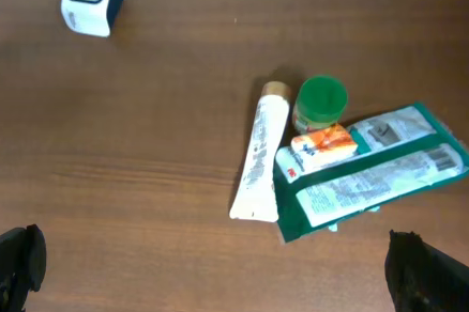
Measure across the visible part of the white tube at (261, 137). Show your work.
True size ≈ 20.9 cm
Edge pixels: (253, 219), (267, 83)
Size in the image = √((267 − 253)² + (219 − 83)²) = 137 px
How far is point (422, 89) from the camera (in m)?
0.575
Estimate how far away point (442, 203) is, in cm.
49.4
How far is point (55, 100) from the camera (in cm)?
61.0
